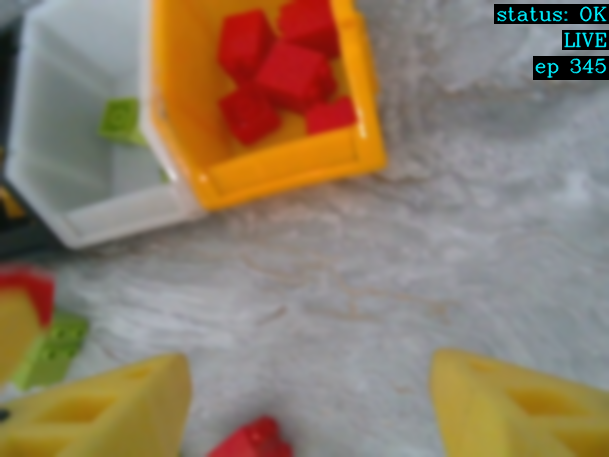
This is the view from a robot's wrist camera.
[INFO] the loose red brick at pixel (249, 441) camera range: 20 centimetres
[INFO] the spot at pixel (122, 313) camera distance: 29 centimetres
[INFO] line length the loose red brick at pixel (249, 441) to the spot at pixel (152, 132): 18 centimetres
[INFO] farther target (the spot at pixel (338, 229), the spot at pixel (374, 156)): the spot at pixel (338, 229)
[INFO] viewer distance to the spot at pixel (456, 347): 20 centimetres
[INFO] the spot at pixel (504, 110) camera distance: 22 centimetres
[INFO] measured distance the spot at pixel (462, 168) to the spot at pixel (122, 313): 27 centimetres
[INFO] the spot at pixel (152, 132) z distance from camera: 21 centimetres
